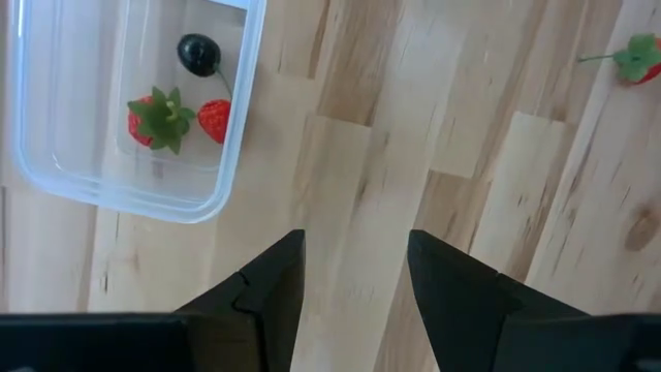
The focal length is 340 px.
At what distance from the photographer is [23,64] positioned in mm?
222

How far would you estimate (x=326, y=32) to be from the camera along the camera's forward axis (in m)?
0.21

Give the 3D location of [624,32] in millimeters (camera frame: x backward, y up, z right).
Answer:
(-210, 99, 185)

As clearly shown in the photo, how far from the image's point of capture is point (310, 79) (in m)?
0.22

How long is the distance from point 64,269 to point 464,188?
0.961 feet

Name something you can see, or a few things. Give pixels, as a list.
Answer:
- clear tupperware (62, 155)

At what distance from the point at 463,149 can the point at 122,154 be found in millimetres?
233

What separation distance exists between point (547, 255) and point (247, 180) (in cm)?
21.5

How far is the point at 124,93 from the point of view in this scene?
8.81 inches

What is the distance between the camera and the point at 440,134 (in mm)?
222

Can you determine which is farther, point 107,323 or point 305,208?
point 305,208

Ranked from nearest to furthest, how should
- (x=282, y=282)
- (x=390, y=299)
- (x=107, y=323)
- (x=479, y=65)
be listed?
(x=107, y=323)
(x=282, y=282)
(x=479, y=65)
(x=390, y=299)

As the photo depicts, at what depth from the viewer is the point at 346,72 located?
0.22 m

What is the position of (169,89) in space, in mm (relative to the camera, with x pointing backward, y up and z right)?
(-223, 67, -109)

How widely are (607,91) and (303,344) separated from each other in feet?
0.89

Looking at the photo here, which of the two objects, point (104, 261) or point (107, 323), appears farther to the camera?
point (104, 261)

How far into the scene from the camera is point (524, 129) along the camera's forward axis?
22.0 centimetres

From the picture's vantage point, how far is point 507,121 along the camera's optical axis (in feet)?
0.72
